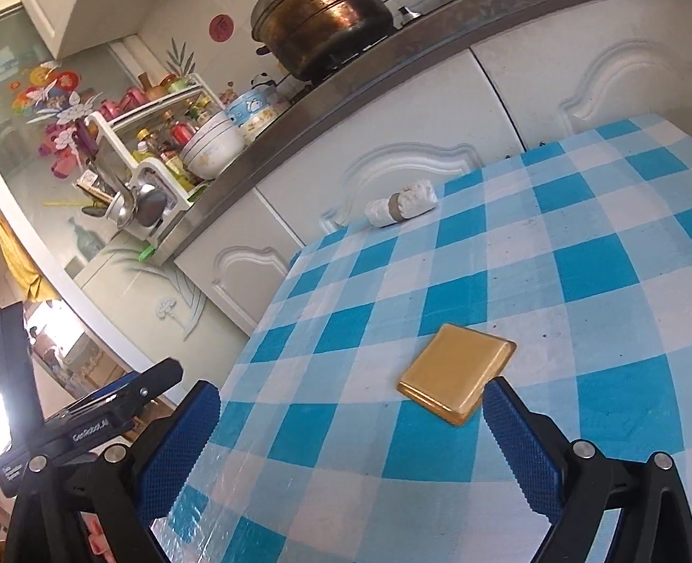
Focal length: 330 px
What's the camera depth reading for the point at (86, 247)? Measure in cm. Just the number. 67.9
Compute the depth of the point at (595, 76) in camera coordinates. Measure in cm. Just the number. 24.9
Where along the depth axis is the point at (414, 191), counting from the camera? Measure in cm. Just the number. 37.5
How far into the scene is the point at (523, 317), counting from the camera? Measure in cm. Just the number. 19.1
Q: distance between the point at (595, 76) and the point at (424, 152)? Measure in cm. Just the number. 26.7
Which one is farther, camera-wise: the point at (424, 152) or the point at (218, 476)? point at (424, 152)
